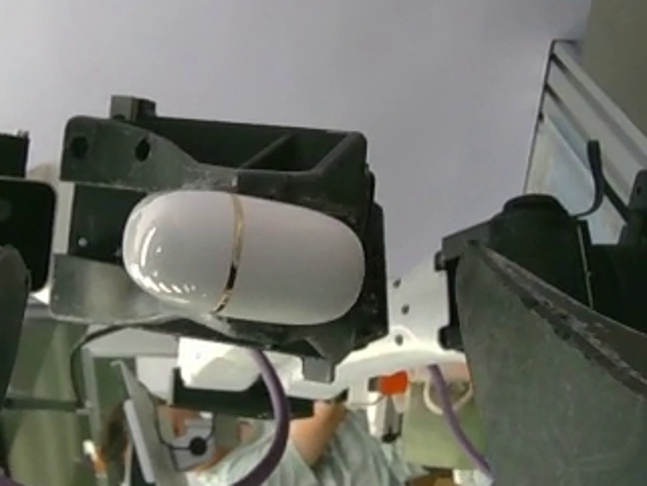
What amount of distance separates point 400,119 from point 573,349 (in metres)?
0.660

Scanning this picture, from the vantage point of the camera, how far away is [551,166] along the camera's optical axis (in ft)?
2.402

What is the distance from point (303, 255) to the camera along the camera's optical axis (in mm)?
143

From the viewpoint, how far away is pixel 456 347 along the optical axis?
45.8cm

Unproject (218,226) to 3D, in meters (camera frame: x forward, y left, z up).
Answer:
(0.139, 0.019, 0.003)

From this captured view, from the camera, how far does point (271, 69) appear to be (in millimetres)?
706

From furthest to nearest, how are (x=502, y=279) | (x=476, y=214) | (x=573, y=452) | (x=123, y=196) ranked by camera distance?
1. (x=476, y=214)
2. (x=123, y=196)
3. (x=502, y=279)
4. (x=573, y=452)

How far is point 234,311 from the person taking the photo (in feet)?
0.477

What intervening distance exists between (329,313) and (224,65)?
1.918 ft

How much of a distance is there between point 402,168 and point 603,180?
0.227 metres

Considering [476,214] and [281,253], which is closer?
[281,253]

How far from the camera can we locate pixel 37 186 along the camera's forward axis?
0.279 m

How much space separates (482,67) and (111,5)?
0.338 metres

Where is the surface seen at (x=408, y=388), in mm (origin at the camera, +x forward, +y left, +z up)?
(945, -96, -165)

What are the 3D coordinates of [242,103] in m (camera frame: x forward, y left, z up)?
(0.724, 0.075, 0.130)

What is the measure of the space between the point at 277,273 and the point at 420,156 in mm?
644

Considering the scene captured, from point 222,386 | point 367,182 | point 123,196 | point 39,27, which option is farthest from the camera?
point 39,27

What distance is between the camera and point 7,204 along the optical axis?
276 mm

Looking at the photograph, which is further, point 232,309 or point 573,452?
point 232,309

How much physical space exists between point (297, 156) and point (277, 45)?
0.485 meters

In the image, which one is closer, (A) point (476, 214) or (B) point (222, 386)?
(B) point (222, 386)

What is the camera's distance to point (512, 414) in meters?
0.122

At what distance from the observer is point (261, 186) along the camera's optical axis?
165mm
